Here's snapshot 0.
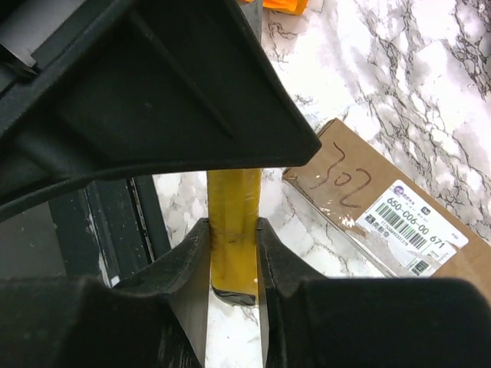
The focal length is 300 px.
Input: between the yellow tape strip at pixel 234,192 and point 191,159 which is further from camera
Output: the yellow tape strip at pixel 234,192
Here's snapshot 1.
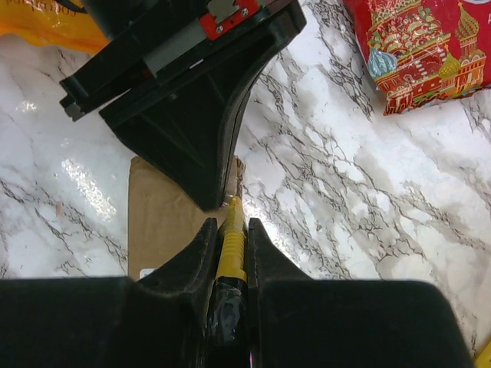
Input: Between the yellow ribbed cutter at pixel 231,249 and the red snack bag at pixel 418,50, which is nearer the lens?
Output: the yellow ribbed cutter
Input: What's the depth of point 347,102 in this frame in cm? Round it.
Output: 29 cm
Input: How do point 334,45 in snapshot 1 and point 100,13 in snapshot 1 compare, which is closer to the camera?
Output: point 100,13 in snapshot 1
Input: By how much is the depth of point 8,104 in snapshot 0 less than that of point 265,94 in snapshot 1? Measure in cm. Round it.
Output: 22 cm
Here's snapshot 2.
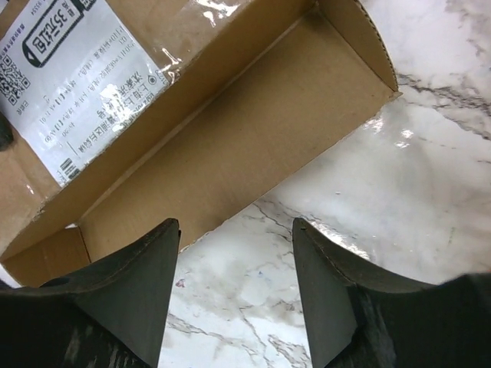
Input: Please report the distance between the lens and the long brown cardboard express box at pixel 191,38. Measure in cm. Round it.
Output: 12 cm
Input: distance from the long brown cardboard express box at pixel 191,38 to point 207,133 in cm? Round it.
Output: 8 cm
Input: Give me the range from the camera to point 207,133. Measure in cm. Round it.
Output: 19 cm
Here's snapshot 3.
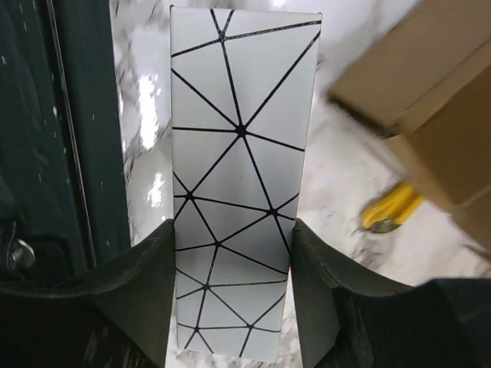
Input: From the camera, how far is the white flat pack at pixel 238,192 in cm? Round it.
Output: 12 cm
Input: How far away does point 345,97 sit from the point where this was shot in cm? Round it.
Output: 17 cm
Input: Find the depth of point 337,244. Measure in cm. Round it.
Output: 25 cm
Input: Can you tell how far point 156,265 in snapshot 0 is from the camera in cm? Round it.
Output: 9 cm
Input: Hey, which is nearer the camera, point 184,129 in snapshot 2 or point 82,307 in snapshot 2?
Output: point 82,307 in snapshot 2
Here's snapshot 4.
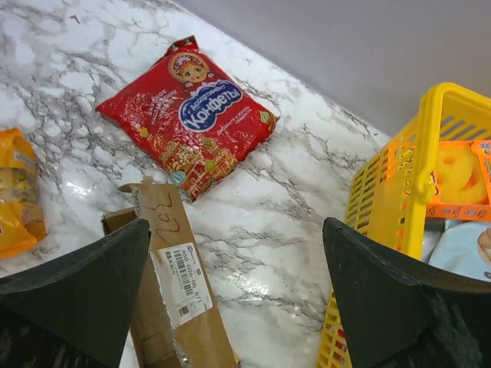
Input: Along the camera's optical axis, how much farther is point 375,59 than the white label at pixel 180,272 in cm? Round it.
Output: 18 cm
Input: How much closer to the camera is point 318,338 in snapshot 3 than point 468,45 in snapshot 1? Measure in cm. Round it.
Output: 17 cm
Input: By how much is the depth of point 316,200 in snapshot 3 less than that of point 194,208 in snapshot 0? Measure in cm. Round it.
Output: 14 cm
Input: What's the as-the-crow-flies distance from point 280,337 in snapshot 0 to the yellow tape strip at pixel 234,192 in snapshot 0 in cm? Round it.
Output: 7 cm
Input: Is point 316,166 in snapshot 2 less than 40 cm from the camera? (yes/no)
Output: yes
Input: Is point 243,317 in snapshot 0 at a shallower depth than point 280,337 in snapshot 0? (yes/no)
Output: no
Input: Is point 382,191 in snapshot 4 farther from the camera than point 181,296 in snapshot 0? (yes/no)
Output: yes
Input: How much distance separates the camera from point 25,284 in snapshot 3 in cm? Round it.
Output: 24 cm
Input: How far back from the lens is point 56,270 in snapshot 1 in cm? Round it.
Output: 25 cm
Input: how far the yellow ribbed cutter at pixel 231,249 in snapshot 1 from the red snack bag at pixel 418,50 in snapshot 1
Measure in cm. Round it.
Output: 26 cm
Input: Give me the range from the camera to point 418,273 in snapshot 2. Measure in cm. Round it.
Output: 20 cm
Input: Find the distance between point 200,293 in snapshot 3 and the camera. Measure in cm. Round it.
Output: 14 cm
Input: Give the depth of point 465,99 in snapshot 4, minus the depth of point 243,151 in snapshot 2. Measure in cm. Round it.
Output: 17 cm
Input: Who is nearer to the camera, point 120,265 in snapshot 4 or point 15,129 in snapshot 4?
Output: point 120,265 in snapshot 4
